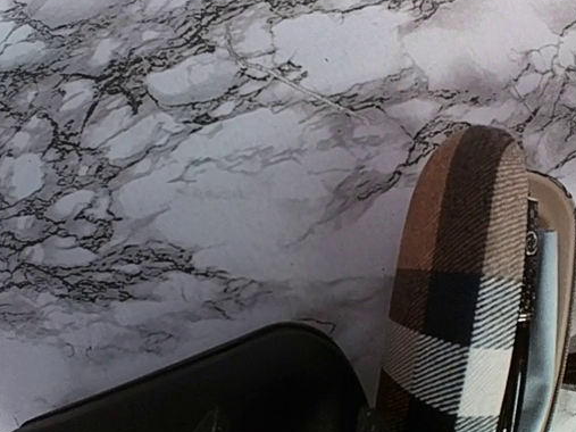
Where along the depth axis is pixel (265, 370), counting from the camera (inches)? 4.5 inches.
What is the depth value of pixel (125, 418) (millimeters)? 108 millimeters.
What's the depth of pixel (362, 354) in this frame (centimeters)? 14.7 centimeters.
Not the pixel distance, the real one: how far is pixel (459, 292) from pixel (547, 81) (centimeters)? 14.7 centimeters.
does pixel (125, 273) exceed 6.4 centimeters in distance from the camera Yes.
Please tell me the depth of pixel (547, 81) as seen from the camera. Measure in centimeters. 15.7 centimeters.
